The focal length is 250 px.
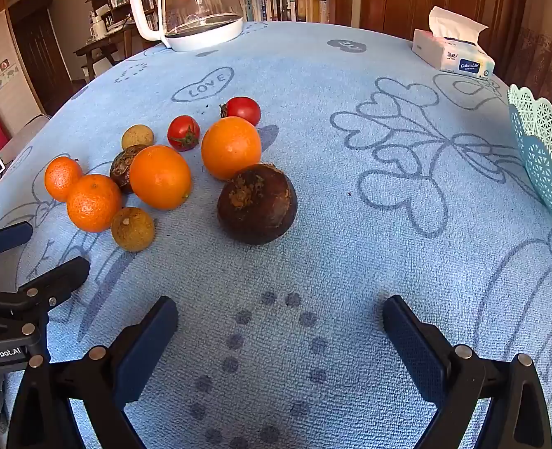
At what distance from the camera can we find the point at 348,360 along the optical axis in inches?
3.71

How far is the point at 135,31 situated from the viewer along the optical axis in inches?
54.93

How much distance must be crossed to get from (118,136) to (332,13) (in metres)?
1.162

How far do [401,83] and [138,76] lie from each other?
36.1cm

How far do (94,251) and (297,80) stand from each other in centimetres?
24.1

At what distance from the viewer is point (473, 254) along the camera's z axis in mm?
116

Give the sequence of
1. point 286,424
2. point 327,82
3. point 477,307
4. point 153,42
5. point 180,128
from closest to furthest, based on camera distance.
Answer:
point 286,424
point 477,307
point 180,128
point 327,82
point 153,42

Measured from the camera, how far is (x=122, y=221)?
12.0 centimetres

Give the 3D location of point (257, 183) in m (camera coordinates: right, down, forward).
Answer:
(-0.009, -0.020, 0.120)

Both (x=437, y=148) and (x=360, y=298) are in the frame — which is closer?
(x=360, y=298)

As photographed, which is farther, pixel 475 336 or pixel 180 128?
pixel 180 128

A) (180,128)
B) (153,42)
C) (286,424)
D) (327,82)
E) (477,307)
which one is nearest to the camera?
(286,424)

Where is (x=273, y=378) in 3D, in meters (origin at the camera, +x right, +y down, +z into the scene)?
(-0.001, 0.063, 0.091)

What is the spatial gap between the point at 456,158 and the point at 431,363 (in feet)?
0.553

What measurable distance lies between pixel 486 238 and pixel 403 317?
0.095 metres

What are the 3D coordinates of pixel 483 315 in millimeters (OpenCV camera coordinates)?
(112, 49, 96)

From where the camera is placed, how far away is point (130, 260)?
12.7 cm

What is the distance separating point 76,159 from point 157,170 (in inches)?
6.13

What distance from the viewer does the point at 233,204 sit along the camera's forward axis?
0.407 ft

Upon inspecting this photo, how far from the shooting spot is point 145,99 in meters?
0.245

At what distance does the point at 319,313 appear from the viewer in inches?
4.25

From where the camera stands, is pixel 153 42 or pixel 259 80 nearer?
pixel 259 80

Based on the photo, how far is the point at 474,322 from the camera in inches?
3.73
